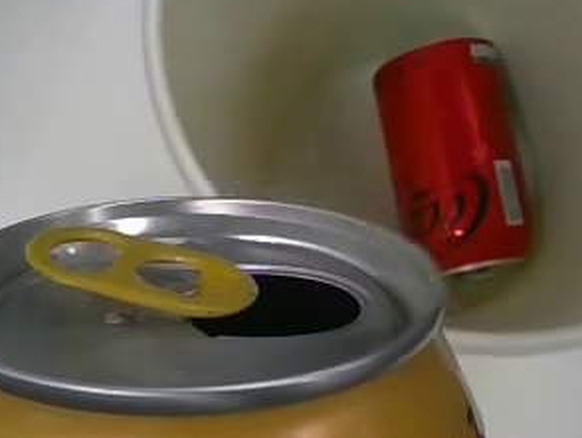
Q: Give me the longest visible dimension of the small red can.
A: 116 millimeters
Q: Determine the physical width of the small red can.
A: 63 millimeters
